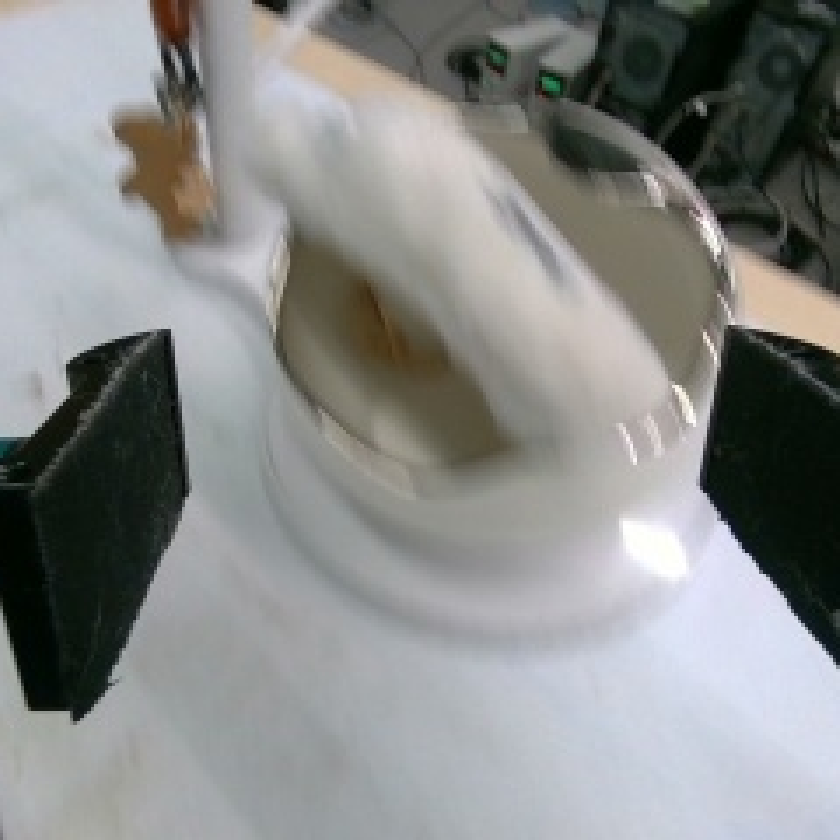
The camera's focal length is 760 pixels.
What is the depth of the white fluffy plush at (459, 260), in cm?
15.4
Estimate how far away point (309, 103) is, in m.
0.441
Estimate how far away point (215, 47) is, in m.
0.270
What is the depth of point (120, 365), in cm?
9.3
